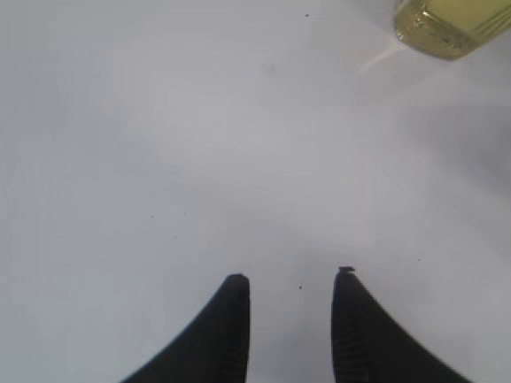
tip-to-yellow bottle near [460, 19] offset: Right: 10.0 cm, up: 7.4 cm and forward: 17.7 cm.
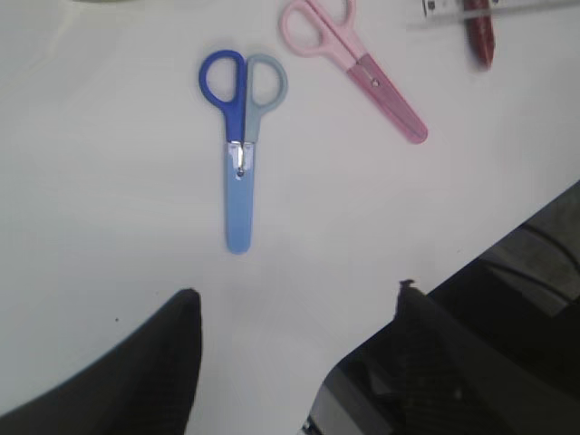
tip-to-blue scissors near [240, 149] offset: Left: 3.3 cm, up: 0.6 cm and forward: 16.2 cm.
